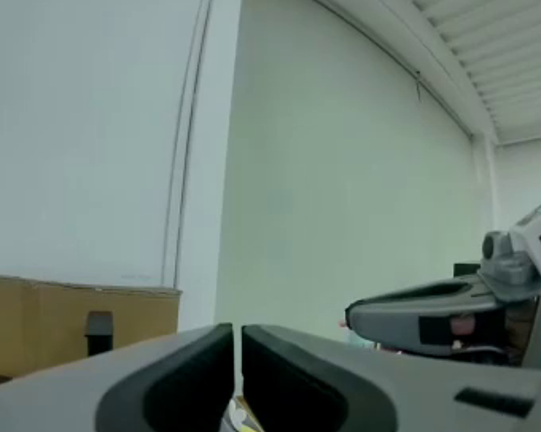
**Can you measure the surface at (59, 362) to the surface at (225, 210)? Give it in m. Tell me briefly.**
0.634 metres or so.

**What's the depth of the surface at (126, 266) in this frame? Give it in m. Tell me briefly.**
0.457 metres, roughly.

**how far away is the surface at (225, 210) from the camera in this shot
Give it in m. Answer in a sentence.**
I'd estimate 0.811 metres.

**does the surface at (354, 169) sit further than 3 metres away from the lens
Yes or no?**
no

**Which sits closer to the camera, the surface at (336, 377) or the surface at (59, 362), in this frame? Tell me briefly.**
the surface at (336, 377)

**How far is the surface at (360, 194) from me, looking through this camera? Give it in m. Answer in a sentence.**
It's 1.259 metres away.

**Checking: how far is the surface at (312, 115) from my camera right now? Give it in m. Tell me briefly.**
Maybe 1.097 metres.

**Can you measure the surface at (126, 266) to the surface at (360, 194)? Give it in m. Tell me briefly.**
Somewhere around 1.148 metres.

